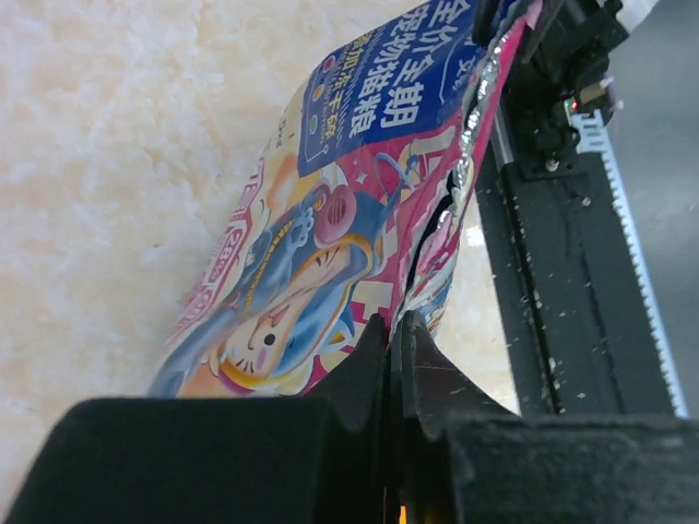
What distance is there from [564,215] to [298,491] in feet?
1.622

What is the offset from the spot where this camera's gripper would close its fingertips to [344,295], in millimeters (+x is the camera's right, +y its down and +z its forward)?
(-17, -7, 22)

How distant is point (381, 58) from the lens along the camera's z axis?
230 mm

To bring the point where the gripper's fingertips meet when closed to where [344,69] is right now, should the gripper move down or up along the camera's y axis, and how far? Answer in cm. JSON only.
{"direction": "up", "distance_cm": 12.3}

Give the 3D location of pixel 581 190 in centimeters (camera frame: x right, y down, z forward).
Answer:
(24.5, -7.6, 47.5)

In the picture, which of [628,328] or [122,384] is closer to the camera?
[122,384]

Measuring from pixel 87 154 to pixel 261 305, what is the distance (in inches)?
12.62

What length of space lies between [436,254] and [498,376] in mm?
325

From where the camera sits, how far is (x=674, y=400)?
0.424 metres

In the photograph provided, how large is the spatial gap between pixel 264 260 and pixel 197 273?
19.8 cm

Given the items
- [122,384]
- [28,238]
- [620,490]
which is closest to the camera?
[620,490]

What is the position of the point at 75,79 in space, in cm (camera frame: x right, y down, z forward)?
(-25.6, -17.2, 46.8)

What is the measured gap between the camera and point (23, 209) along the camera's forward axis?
0.432 meters

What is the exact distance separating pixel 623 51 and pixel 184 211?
0.524 metres

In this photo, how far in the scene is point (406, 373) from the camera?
0.097 metres

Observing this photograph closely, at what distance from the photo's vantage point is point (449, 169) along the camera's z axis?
5.69 inches

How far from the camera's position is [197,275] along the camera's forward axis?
42.8 cm

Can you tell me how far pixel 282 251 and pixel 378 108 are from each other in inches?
3.29

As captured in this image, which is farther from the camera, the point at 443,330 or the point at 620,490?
the point at 443,330

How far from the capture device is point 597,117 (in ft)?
1.652

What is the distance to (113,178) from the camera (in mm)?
445

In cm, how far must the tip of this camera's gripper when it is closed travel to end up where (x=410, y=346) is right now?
3.4

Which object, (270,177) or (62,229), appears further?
(62,229)

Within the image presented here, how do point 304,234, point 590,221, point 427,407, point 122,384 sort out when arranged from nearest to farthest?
point 427,407 < point 304,234 < point 122,384 < point 590,221

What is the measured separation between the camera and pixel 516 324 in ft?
1.460

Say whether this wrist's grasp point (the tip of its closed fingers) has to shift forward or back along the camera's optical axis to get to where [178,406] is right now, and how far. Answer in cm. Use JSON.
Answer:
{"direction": "back", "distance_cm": 11.4}

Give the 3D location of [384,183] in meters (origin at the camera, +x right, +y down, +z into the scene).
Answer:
(0.015, -0.032, 0.191)
